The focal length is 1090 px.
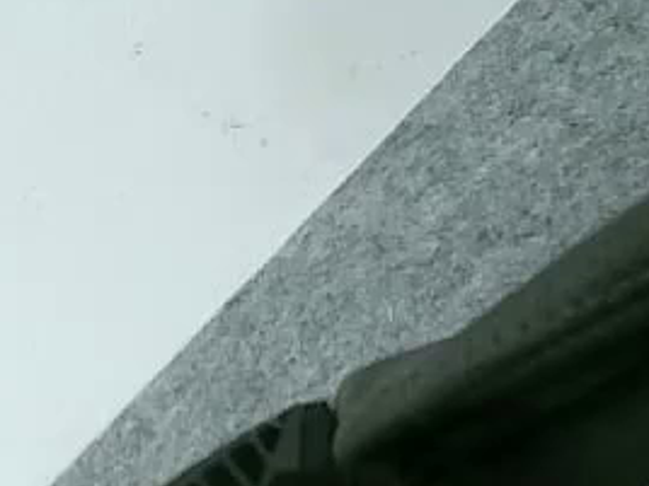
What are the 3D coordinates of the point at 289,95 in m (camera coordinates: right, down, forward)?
(-0.009, -0.038, 0.281)

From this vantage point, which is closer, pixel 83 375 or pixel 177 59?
pixel 177 59

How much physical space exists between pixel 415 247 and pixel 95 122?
0.276ft

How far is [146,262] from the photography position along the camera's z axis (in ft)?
0.967

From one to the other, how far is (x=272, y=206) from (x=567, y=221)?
0.278ft

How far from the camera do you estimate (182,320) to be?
0.310 metres

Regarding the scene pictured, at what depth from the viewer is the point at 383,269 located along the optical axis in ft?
0.927

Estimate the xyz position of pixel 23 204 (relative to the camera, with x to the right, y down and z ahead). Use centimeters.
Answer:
(-7.3, -0.9, 27.1)

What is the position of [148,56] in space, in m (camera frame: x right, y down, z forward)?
(-0.041, -0.044, 0.260)

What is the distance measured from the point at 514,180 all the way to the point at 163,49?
0.090m

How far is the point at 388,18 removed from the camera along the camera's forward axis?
278mm

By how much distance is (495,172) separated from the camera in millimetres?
273

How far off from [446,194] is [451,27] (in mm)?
45

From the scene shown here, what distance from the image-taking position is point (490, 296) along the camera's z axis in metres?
0.259

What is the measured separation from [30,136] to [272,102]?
0.060 m

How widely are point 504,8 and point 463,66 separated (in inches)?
0.73

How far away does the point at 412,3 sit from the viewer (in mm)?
279

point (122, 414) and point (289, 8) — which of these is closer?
point (289, 8)

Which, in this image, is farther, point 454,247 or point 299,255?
point 299,255

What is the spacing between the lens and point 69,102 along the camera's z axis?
0.259 metres

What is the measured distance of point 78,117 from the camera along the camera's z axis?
0.861 feet
